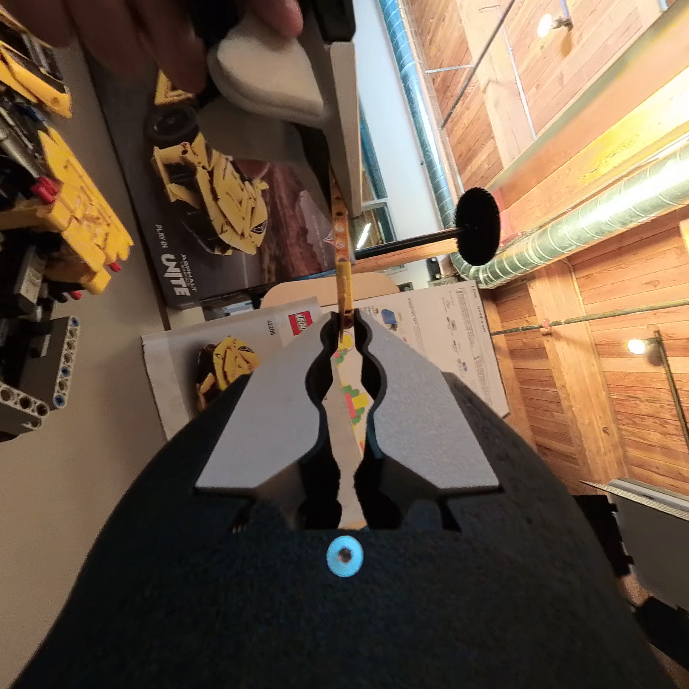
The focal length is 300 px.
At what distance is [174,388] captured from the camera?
1.046 feet

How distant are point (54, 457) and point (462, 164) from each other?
16.194ft

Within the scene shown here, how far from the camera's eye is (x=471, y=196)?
1.60m

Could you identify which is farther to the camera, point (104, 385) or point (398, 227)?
point (398, 227)

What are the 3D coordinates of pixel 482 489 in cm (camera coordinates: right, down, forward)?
(2.9, 3.0, 6.3)

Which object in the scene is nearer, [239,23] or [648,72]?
[239,23]

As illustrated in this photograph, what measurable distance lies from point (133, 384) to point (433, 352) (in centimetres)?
42.0

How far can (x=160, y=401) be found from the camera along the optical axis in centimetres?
31.5

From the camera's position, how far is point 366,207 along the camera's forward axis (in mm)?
4192

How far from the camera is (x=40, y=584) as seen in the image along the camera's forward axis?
0.518 ft

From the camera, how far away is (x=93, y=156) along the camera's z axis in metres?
0.33

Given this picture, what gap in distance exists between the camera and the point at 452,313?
0.56 m

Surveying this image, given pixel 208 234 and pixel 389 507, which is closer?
pixel 389 507

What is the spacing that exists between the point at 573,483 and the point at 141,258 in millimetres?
4667

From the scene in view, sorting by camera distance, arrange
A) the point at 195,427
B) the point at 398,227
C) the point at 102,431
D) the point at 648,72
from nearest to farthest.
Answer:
the point at 195,427 < the point at 102,431 < the point at 648,72 < the point at 398,227

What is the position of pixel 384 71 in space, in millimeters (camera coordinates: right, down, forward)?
(565, -3698, 4115)

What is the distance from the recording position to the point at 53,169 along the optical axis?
14.7cm

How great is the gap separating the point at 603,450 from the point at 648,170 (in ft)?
8.01

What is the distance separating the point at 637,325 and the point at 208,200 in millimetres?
3257

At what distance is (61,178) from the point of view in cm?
15.0

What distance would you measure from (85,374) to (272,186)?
12.42 inches

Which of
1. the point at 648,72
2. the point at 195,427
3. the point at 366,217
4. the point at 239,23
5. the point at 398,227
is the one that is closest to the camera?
the point at 195,427

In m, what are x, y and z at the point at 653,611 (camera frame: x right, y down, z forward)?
(0.544, 0.466, 0.517)
